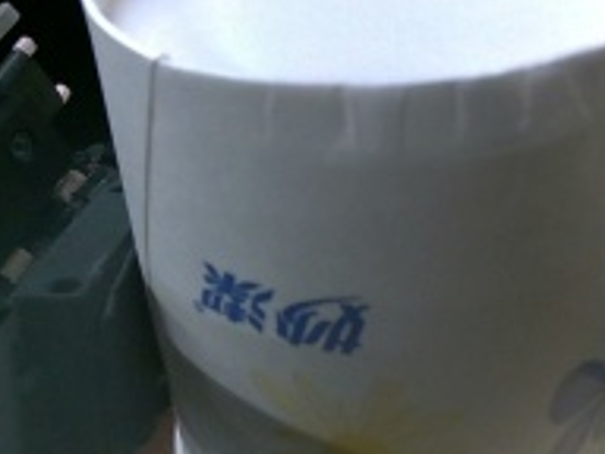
Query: What's the distance from my viewpoint to the white paper cup at [398, 111]? Answer in cm.
Result: 5.0 centimeters
Query: How far does the camera sit from the spot at pixel [222, 165]? Answer in cm.
Result: 5.7 centimeters
Query: Tell me the distance between the white paper cup at [398, 111] and the spot at pixel [152, 14]. Answer in cm.
Result: 3.1 centimeters
Query: Any idea how far the spot at pixel [83, 401] is from the spot at pixel [29, 99]? Answer in cm.
Result: 12.9 centimeters
Query: Where along the depth axis is the spot at pixel [241, 42], counting from the camera? Answer in cm.
Result: 6.4 centimeters
Query: I'm wondering how far the spot at pixel [433, 297] is from the spot at pixel [253, 436]. Answer in cm.
Result: 2.7 centimeters
Query: Depth reading at the spot at pixel [29, 99]? Answer in cm.
Result: 18.2 centimeters
